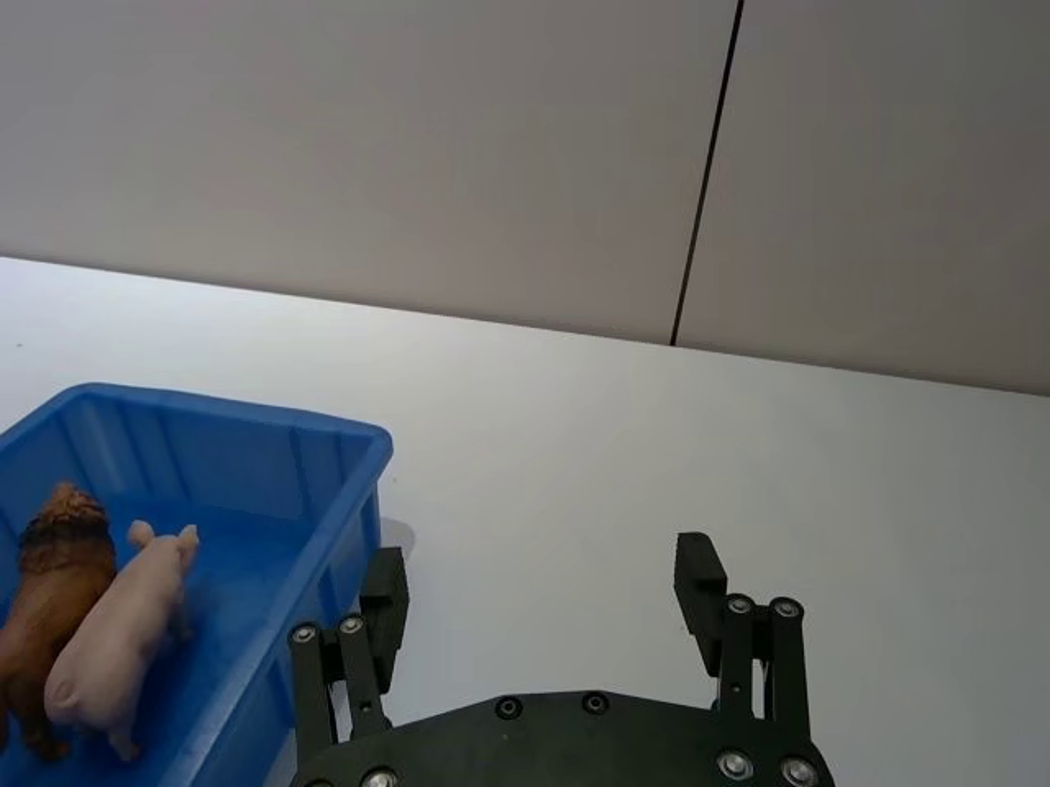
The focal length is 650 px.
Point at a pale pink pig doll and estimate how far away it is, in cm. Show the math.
Pixel: (92, 689)
Edge pixels: (88, 727), (168, 536)
Apparent size = √((168 - 88)² + (727 - 536)²) = 207 px
Actual size ≈ 7.7 cm
Distance from the camera = focal length · actual size / apparent size = 650 · 7.7 / 207 = 24.2 cm
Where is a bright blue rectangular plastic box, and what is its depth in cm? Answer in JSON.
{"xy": [274, 484], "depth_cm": 34.1}
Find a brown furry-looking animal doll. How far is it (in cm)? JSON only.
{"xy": [68, 556], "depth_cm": 26.0}
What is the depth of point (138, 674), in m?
0.240
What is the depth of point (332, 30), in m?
0.465
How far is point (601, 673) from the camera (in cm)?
29.6
